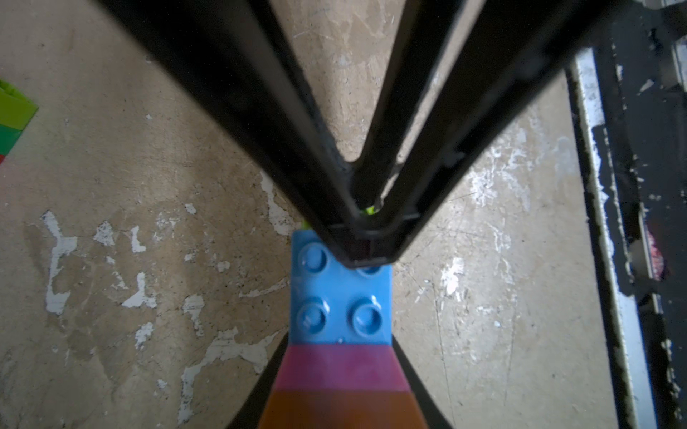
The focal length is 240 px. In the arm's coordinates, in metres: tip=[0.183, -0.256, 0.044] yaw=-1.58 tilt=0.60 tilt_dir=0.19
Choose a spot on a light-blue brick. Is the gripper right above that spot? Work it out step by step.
Light-blue brick: at (342, 297)
Where the gripper would land: (350, 316)
Gap right in the image: about 0.004 m
Gap up in the image: about 0.023 m
Image right, in the arm's axes = (cos(yaw), sin(yaw)) = (cos(-1.58), sin(-1.58)) = (-0.009, -1.000)
Image up, in the arm's axes = (-sin(yaw), cos(yaw)) = (1.000, -0.009)
Move = gap right * image right + gap up * image up = 0.004 * (-0.009, -1.000) + 0.023 * (1.000, -0.009) = (0.023, -0.004) m
New position = tip + move = (0.183, -0.256) + (0.023, -0.004) = (0.206, -0.260) m
Length of the move = sqrt(0.023^2 + (-0.004)^2) = 0.023 m
Lined up (within 0.02 m)? 0.023 >= 0.02, so no
